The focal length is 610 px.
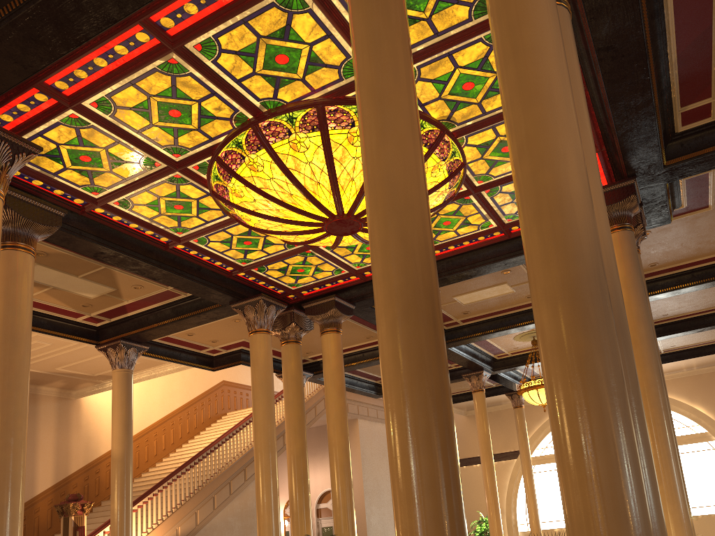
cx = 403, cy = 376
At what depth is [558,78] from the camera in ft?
9.60

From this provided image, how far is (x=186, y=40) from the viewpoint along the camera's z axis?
4855 millimetres

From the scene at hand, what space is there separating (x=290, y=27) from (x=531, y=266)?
3.47 m

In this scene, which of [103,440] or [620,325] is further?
[103,440]

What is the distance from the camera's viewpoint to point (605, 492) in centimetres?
248

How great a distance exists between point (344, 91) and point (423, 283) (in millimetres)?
3443

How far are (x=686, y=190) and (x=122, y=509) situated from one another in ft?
33.5

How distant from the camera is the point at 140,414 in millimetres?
17537

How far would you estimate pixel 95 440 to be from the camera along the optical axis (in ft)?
52.7

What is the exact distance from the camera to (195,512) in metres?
13.7

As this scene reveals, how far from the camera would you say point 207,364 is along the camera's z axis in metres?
13.6

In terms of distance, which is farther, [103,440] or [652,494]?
[103,440]

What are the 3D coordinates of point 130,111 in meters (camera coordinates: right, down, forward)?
(-2.60, -2.47, 5.65)

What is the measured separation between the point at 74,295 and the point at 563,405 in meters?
9.28

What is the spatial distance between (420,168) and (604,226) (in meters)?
1.16

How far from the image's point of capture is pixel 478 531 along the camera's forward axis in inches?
653

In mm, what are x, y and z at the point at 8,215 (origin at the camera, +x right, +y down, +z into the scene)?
(-4051, -1631, 6155)

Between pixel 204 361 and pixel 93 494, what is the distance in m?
5.38

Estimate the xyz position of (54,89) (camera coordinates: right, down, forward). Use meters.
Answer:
(-3.08, -2.49, 5.27)

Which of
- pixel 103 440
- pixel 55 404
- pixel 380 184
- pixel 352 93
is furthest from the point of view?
pixel 103 440

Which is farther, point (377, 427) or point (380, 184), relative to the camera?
point (377, 427)

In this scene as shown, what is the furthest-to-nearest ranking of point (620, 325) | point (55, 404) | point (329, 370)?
point (55, 404) → point (329, 370) → point (620, 325)

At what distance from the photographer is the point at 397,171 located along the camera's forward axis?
126 inches
